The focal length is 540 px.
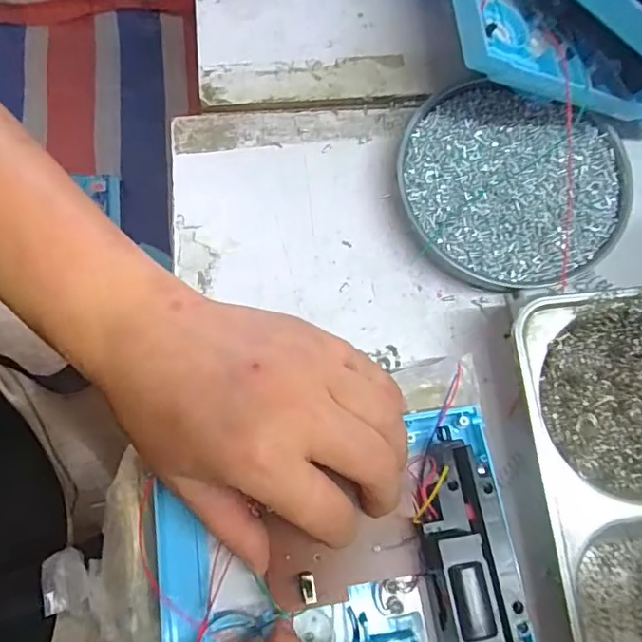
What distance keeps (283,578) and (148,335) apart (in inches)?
4.99

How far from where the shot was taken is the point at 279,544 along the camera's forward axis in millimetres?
253

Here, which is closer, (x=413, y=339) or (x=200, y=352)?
(x=200, y=352)

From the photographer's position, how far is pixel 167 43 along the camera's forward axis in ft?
3.720

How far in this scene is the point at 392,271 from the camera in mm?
334

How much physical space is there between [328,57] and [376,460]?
269 mm

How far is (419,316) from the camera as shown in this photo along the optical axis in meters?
0.329

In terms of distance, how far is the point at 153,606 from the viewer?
25.3cm

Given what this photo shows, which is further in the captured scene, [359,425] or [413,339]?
[413,339]

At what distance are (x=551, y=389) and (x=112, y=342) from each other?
8.47 inches

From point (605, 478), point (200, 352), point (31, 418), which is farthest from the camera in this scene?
point (31, 418)

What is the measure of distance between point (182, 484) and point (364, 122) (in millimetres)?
253

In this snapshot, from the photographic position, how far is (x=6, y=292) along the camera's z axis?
227 mm

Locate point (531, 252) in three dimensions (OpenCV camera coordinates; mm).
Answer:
(125, -41, 325)

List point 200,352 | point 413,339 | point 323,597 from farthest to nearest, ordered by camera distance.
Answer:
point 413,339 > point 323,597 > point 200,352

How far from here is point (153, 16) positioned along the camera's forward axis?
1117mm

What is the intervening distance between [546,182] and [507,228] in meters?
0.038

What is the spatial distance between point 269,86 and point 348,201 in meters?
0.092

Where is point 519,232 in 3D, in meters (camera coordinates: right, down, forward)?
(0.121, -0.054, 0.332)

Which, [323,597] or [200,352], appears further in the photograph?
[323,597]

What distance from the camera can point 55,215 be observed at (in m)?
0.230

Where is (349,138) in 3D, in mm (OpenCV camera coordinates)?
(19, -119, 355)

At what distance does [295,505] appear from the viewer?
0.205 m
